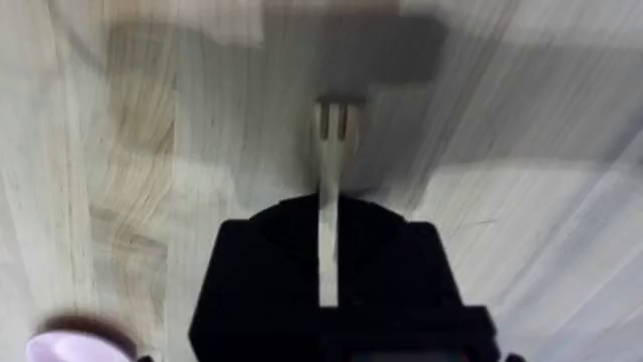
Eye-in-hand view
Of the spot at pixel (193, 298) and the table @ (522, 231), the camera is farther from the spot at pixel (193, 298).
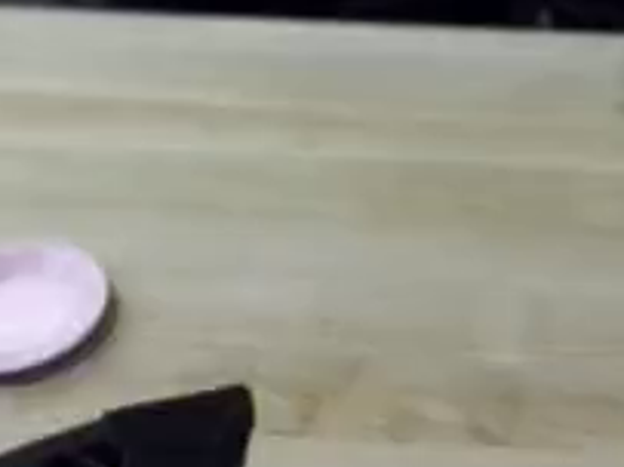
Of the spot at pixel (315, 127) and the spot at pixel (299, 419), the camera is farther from the spot at pixel (315, 127).
